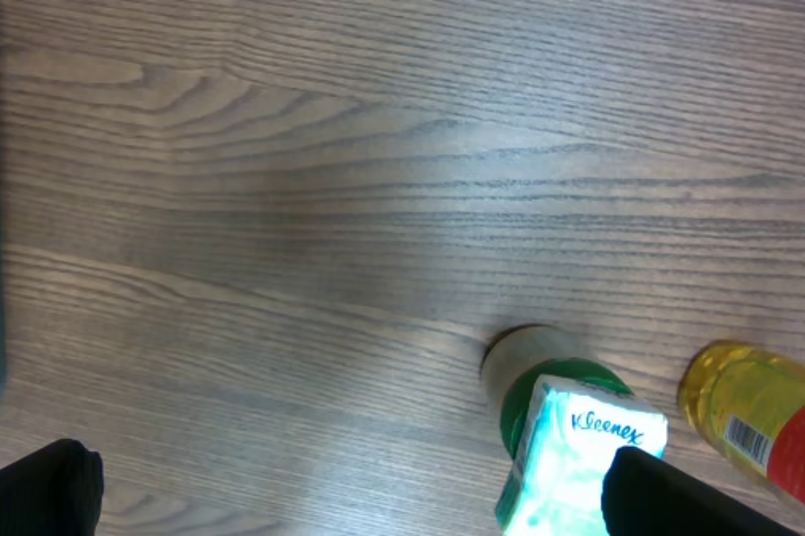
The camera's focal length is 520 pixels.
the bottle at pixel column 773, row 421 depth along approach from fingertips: 0.124 m
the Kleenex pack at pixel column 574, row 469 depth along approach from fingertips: 0.091 m
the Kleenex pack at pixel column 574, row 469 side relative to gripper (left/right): right
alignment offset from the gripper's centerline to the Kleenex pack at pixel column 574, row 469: right: 0.098 m, then down: 0.092 m
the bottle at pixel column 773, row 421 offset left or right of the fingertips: right: 0.208 m
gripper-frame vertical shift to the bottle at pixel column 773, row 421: down: 0.095 m
